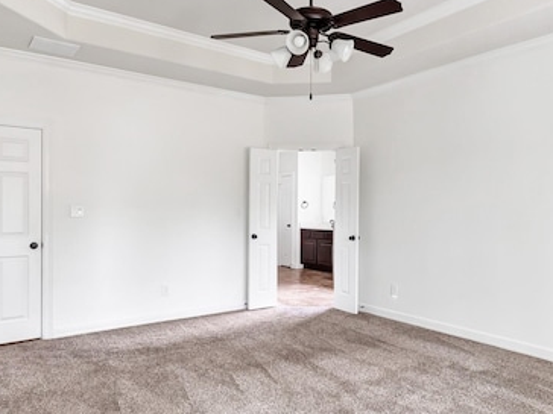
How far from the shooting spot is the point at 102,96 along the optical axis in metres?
5.12

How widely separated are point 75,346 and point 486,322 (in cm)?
378

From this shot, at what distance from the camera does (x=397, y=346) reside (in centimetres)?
440

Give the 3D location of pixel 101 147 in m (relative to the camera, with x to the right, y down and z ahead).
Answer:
(-1.76, -0.60, 5.12)

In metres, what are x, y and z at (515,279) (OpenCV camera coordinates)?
(2.13, 0.65, 4.14)

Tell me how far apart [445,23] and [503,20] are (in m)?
0.59

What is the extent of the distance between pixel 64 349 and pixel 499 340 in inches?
153

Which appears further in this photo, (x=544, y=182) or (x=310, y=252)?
(x=310, y=252)

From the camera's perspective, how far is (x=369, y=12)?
2.73 meters

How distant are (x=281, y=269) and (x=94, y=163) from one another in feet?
17.2

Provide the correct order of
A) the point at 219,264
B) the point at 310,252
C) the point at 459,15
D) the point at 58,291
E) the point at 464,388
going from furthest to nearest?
the point at 310,252
the point at 219,264
the point at 58,291
the point at 459,15
the point at 464,388

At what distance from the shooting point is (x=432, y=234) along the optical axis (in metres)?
4.96

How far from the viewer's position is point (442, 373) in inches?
144

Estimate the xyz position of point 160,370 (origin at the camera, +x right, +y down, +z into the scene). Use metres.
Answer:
(-0.89, 1.27, 3.87)

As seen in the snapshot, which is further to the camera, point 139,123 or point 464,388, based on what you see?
point 139,123

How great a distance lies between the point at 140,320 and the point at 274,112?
9.63 ft

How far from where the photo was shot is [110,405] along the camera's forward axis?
3.23 meters

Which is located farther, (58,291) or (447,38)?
(58,291)

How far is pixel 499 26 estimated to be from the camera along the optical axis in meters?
3.67

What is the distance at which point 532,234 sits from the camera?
4.01 m

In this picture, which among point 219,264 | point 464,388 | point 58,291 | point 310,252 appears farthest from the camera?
point 310,252

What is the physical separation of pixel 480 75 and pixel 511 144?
753mm

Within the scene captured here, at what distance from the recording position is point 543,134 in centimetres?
393
